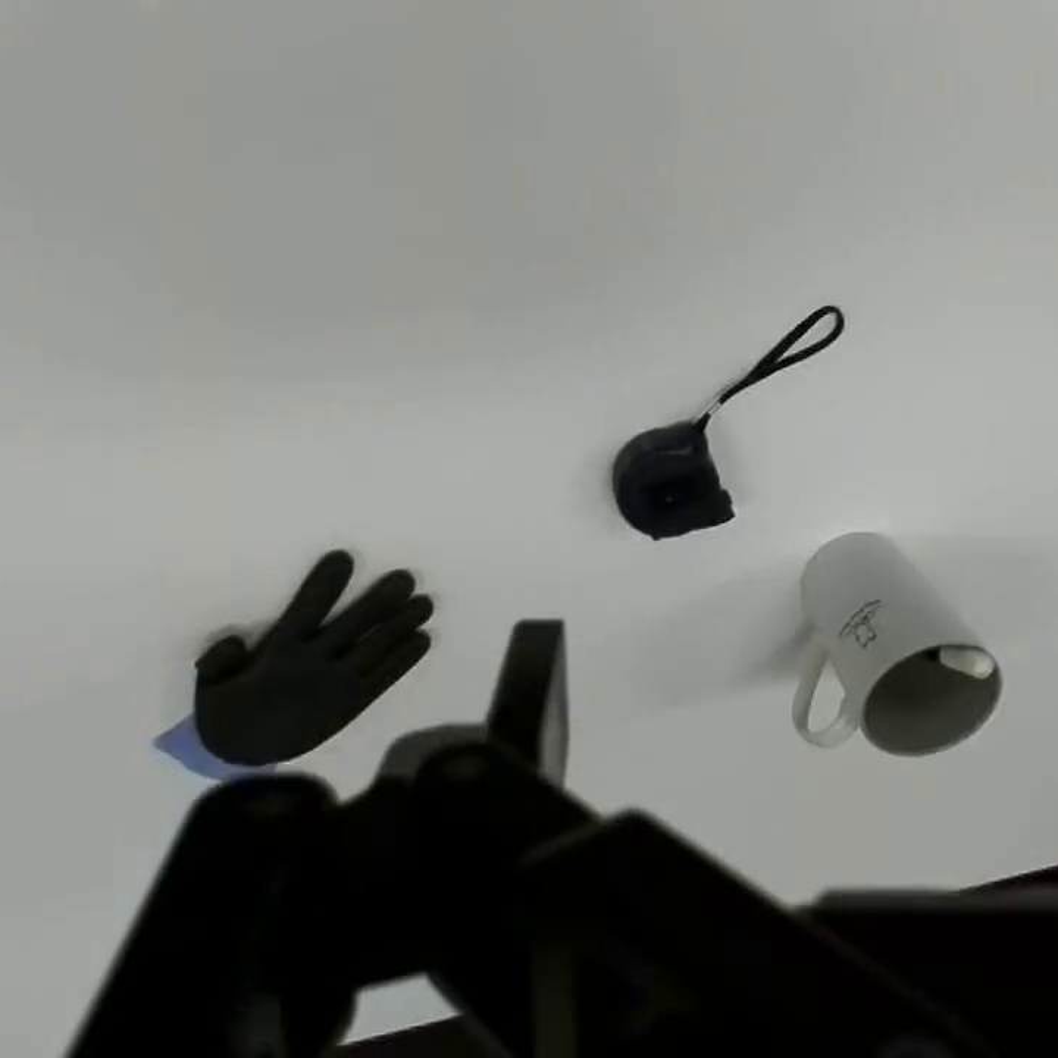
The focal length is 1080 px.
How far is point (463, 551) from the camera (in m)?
0.637
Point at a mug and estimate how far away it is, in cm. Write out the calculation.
Position in the image: (919, 685)
Opposite edges: (893, 752), (906, 556)
Size in the image = sqrt((906 - 893)^2 + (752 - 556)^2) = 196 px
Physical size: about 12.1 cm
Depth = focal length * physical size / size in the image = 1080 * 12.1 / 196 = 66.7 cm
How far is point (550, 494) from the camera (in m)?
0.628
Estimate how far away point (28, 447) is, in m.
0.545
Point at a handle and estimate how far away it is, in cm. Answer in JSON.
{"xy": [839, 729], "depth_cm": 63.7}
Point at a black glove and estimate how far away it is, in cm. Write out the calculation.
Position in the image: (284, 692)
Opposite edges: (203, 745), (414, 578)
Size in the image = sqrt((414 - 203)^2 + (745 - 578)^2) = 269 px
Physical size: about 16.0 cm
Depth = focal length * physical size / size in the image = 1080 * 16.0 / 269 = 64.2 cm
